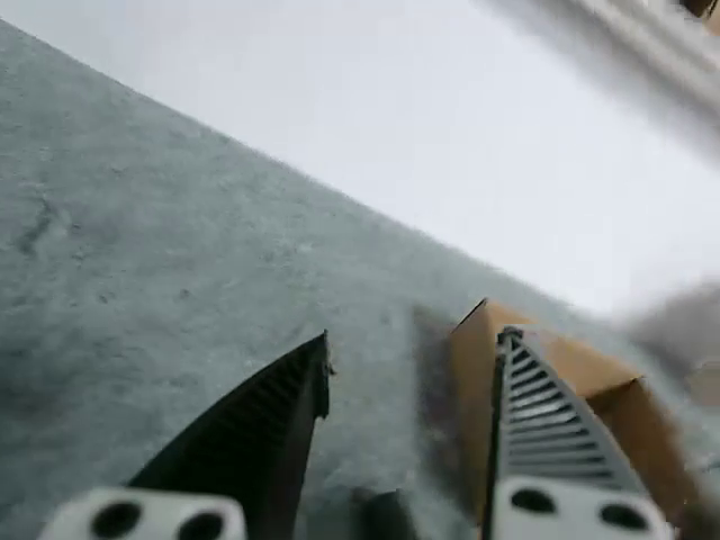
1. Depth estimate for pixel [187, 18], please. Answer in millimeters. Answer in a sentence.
The estimated depth of pixel [187, 18] from the camera is 349 millimeters.
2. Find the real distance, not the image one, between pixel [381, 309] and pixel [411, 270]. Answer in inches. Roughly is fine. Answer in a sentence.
The distance separating pixel [381, 309] and pixel [411, 270] is roughly 3 inches.
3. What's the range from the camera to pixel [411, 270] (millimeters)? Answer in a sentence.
From the viewpoint of this photo, pixel [411, 270] is 423 millimeters away.
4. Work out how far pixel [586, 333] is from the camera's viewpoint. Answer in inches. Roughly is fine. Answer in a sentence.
From the viewpoint of this photo, pixel [586, 333] is 21 inches away.
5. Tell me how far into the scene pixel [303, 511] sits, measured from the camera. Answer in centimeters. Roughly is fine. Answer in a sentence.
From the lens, pixel [303, 511] is about 21 centimeters away.
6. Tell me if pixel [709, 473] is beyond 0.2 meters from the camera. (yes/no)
yes
